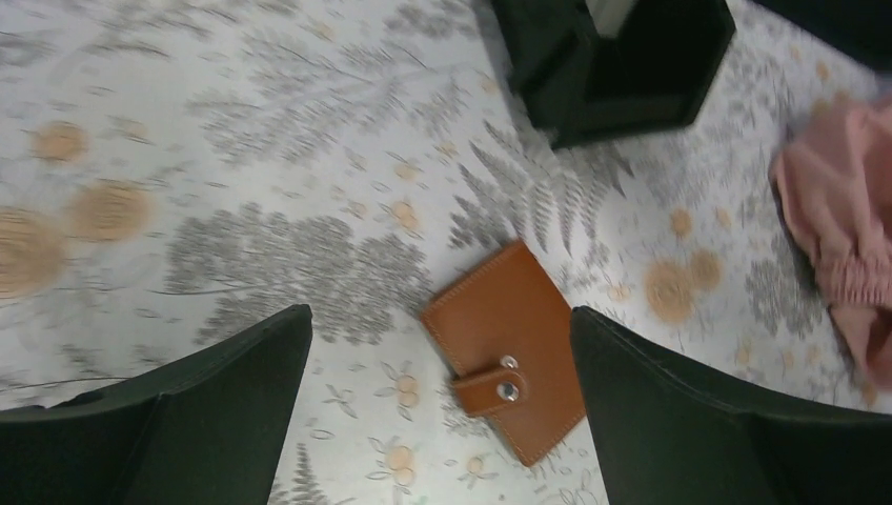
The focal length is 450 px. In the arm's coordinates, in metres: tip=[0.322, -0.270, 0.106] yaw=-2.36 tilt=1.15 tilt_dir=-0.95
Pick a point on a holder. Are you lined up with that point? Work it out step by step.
Holder: pixel (621, 104)
Going straight down, the gripper lands at: (378, 336)
Gap right in the picture ≈ 0.134 m
Gap up in the picture ≈ 0.141 m
Picture right, in the arm's axes = (cos(yaw), sin(yaw)) = (cos(-2.36), sin(-2.36)) = (-0.710, -0.704)
Picture up, in the arm's axes = (-sin(yaw), cos(yaw)) = (0.704, -0.710)
Move = gap right × picture right + gap up × picture up = 0.134 × (-0.710, -0.704) + 0.141 × (0.704, -0.710) = (0.004, -0.194) m
Target = tip + move = (0.322, -0.270) + (0.004, -0.194) = (0.326, -0.464) m
Length of the move = √(0.004² + (-0.194)²) = 0.194 m
Lined up (within 0.02 m)? 0.194 ≥ 0.02, so no
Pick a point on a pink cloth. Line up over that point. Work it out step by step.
Pink cloth: pixel (831, 170)
Going straight down, the gripper lands at: (378, 336)
Gap right in the picture ≈ 0.340 m
Gap up in the picture ≈ 0.133 m
Picture right, in the arm's axes = (cos(yaw), sin(yaw)) = (cos(-2.36), sin(-2.36)) = (-0.710, -0.704)
Picture up, in the arm's axes = (-sin(yaw), cos(yaw)) = (0.704, -0.710)
Move = gap right × picture right + gap up × picture up = 0.340 × (-0.710, -0.704) + 0.133 × (0.704, -0.710) = (-0.148, -0.334) m
Target = tip + move = (0.322, -0.270) + (-0.148, -0.334) = (0.174, -0.604) m
Length of the move = √((-0.148)² + (-0.334)²) = 0.365 m
Lined up before moving (within 0.02 m)? 0.365 ≥ 0.02, so no
